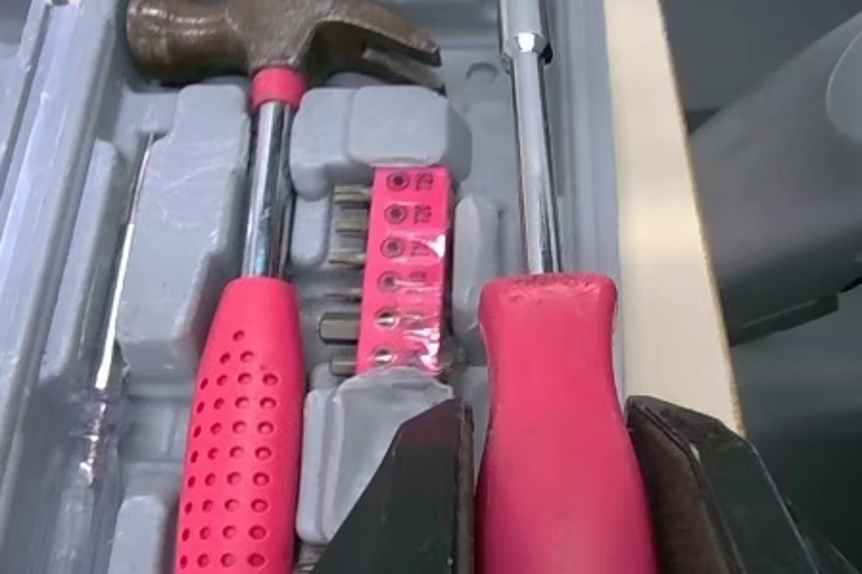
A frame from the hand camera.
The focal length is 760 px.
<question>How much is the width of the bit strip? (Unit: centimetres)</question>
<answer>1.6 centimetres</answer>
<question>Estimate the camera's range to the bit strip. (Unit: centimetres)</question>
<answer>14.7 centimetres</answer>
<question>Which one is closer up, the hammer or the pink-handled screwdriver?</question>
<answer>the pink-handled screwdriver</answer>
